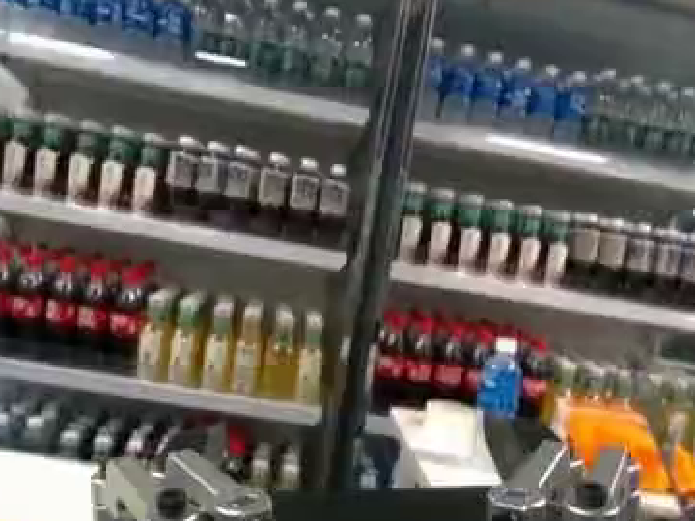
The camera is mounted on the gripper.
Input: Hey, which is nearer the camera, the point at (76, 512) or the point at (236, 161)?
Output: point at (76, 512)
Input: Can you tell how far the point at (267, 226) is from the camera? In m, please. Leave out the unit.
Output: 1.51
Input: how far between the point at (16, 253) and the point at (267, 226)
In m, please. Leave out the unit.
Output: 0.60
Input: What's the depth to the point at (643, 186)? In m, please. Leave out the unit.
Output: 1.64
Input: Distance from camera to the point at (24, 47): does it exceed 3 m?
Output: No
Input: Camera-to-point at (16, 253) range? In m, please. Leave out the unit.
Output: 1.50
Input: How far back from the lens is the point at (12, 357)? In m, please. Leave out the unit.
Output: 1.38
